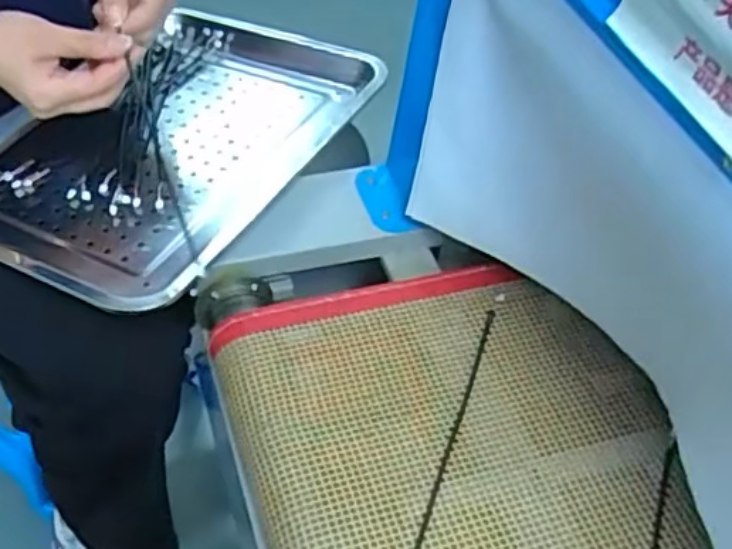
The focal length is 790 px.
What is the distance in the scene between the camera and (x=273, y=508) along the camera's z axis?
1.695ft

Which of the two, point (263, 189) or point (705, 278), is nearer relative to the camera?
point (705, 278)

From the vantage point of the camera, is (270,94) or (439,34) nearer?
(439,34)

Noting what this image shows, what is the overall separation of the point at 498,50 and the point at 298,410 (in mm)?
278

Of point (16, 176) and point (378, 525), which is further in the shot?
point (16, 176)

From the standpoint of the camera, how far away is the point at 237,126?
0.744 m

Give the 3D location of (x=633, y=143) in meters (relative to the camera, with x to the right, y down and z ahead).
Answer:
(0.143, -0.070, 0.444)

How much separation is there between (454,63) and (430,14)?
61 millimetres

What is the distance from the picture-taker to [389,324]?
607 millimetres

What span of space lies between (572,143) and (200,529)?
816 millimetres

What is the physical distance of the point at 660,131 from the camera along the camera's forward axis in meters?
0.408

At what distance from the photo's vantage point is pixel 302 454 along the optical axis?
1.765 ft

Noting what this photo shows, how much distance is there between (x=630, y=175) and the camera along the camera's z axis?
1.543ft

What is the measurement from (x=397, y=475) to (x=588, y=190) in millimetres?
222

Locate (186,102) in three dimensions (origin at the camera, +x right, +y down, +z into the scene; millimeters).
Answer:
(-176, -168, 769)

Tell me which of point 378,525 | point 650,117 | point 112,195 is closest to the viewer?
point 650,117

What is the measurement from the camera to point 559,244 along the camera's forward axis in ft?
1.866

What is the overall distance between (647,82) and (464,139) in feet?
0.687

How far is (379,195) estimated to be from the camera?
2.239ft

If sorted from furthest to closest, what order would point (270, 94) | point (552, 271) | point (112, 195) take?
point (270, 94) > point (112, 195) > point (552, 271)

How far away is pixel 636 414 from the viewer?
1.930 ft

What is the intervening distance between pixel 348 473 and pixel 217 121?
373 mm

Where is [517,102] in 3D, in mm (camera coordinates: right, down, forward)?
(99, -113, 539)
